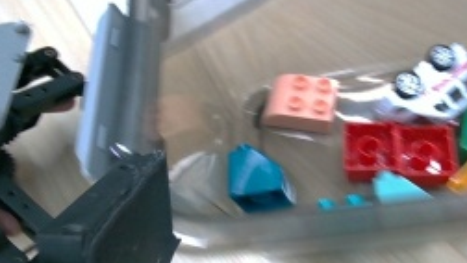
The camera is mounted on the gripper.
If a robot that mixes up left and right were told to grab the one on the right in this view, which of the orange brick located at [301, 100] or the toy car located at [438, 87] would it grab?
the orange brick

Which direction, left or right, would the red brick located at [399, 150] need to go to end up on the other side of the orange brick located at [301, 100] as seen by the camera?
left

